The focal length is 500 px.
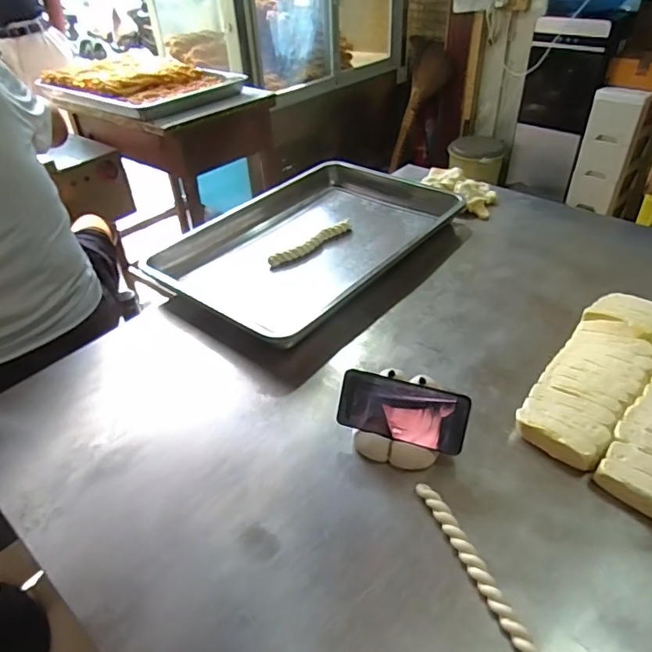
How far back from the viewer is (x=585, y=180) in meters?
2.153

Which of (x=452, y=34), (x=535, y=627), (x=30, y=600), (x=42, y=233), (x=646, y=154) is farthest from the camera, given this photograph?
(x=452, y=34)

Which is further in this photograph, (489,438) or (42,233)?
(42,233)

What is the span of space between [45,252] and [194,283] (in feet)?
1.039

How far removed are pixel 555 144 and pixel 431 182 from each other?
4.745 feet

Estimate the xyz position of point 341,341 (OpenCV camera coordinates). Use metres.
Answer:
(0.026, 0.026, 0.865)

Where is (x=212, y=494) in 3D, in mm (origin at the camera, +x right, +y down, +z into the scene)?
(-142, 211, 624)

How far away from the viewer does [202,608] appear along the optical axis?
515 millimetres

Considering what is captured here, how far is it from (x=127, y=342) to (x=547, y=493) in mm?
704

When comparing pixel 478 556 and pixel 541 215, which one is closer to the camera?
pixel 478 556

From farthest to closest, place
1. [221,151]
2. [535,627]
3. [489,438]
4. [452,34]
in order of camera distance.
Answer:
[452,34]
[221,151]
[489,438]
[535,627]

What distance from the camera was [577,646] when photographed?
474 mm

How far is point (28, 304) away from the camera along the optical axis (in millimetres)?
1011

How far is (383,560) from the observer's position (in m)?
0.546

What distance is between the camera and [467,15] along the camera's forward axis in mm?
2318

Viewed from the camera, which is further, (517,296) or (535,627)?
(517,296)

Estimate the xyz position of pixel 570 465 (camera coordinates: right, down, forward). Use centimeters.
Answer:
(30.3, 17.3, 61.9)

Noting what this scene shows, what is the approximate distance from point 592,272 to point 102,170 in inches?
60.76

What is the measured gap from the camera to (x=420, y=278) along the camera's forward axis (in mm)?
991

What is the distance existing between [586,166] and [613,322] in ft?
5.439

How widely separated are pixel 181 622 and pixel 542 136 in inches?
98.44

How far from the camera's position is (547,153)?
2.371 metres

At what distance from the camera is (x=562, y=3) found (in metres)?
2.005
